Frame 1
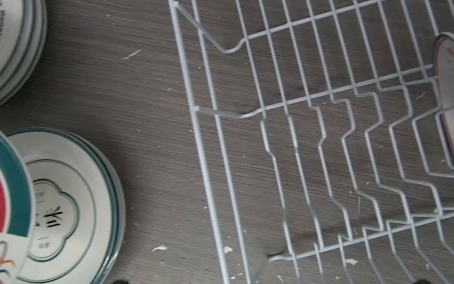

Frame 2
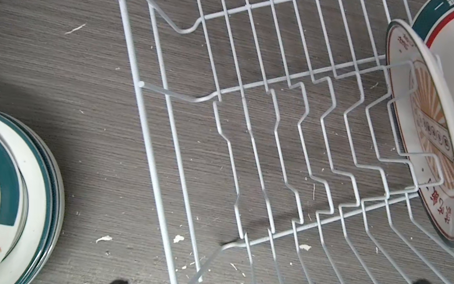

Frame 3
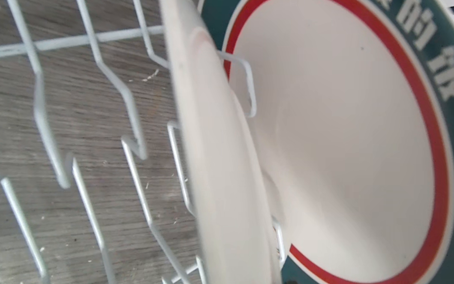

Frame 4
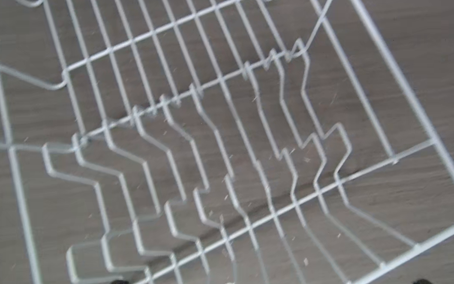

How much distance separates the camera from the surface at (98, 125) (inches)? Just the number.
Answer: 13.9
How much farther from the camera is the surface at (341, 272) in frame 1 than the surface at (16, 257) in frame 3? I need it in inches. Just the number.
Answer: 4.8
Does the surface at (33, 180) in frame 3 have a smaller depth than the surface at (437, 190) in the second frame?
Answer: Yes.
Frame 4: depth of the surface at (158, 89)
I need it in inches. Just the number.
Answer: 13.7
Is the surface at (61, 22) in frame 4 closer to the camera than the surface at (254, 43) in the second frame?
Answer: No.
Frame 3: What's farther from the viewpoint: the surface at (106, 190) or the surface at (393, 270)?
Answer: surface at (106, 190)
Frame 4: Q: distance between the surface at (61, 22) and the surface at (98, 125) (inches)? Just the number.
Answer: 5.4
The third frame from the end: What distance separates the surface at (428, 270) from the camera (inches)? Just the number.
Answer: 11.6
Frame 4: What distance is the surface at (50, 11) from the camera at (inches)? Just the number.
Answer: 15.5
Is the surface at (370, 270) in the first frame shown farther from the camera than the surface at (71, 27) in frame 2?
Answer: No.
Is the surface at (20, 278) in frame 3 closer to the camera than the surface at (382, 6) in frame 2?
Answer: Yes.
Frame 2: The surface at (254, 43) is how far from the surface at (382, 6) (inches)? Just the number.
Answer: 6.2
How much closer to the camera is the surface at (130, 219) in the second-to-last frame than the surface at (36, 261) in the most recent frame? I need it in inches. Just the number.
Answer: 5.2
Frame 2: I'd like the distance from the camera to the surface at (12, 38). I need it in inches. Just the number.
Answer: 14.1
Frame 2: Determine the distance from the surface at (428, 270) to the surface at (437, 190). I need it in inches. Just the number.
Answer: 5.2
